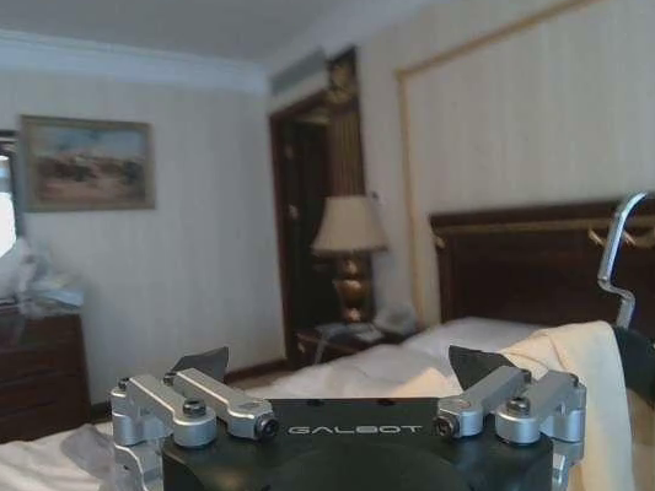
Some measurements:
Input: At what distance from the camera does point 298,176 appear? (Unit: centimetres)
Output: 387.1
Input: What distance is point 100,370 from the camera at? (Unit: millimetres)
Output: 3124
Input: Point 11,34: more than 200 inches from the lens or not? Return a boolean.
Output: False
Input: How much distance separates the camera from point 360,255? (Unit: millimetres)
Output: 2775
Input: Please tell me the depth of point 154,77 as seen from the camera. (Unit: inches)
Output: 132.2
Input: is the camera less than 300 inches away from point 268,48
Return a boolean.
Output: True
